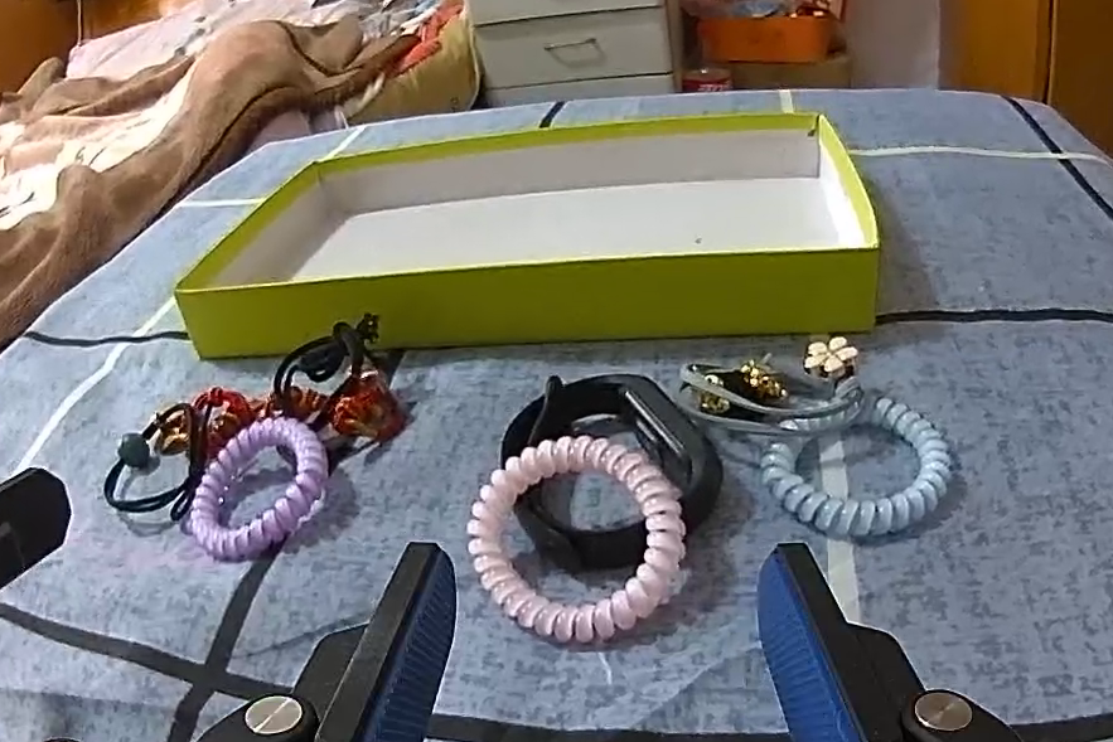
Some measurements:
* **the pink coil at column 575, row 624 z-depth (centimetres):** 17
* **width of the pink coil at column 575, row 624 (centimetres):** 5
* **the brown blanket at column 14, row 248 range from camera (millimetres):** 671
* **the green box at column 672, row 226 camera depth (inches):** 13
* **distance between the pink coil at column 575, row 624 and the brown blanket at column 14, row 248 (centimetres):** 84
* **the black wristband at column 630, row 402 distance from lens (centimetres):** 23
